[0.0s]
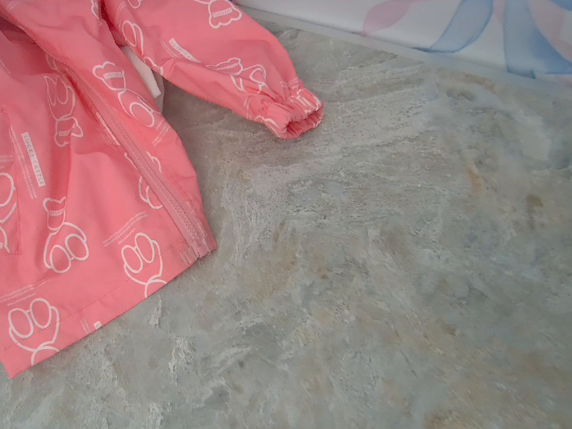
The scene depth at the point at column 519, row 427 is 29.5 centimeters.
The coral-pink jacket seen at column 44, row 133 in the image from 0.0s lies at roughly 29.4 centimeters from the camera.
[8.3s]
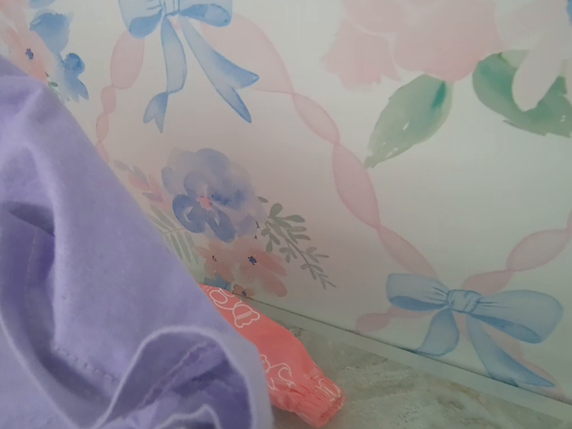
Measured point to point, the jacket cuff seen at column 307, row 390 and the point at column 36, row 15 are 54.0 centimeters apart.
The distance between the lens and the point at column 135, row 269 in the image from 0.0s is 30.0 centimeters.
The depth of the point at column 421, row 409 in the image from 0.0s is 29.4 centimeters.
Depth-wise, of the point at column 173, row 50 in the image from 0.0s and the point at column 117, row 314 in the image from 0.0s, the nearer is the point at column 117, row 314 in the image from 0.0s.
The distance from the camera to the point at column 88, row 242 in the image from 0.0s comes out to 29.0 centimeters.
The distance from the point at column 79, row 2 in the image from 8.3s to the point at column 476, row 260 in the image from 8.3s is 49.6 centimeters.
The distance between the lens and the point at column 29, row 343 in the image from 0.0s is 27.6 centimeters.
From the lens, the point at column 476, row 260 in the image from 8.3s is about 42.2 centimeters away.
